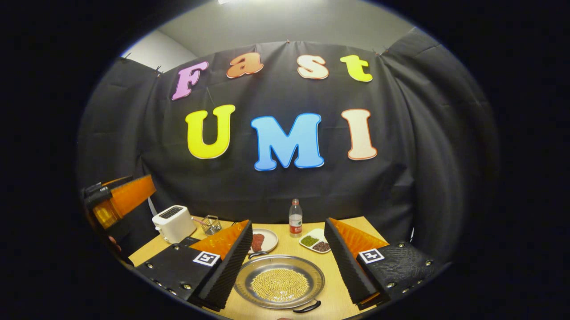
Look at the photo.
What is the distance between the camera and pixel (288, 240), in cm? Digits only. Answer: 56.5
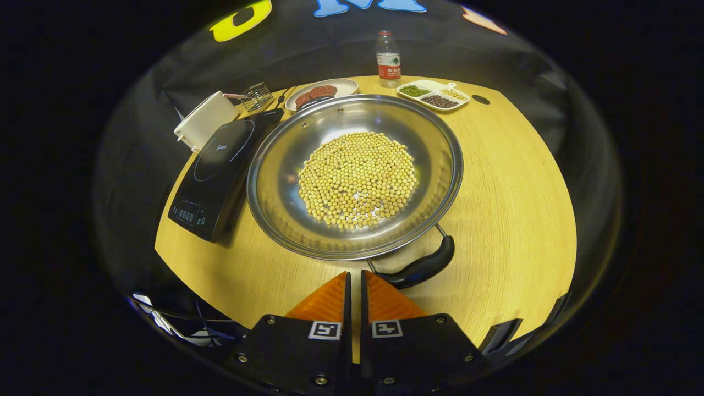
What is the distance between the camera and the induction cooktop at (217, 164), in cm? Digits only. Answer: 26.2
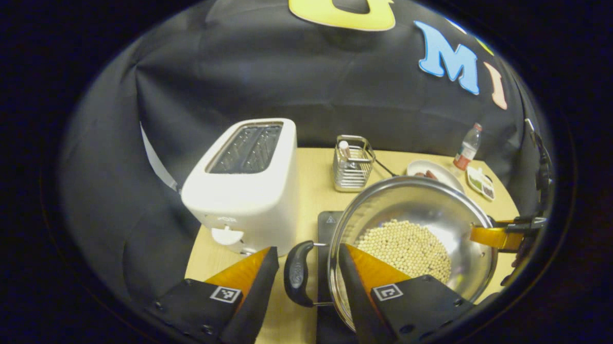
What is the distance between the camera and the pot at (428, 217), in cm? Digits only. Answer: 21.1
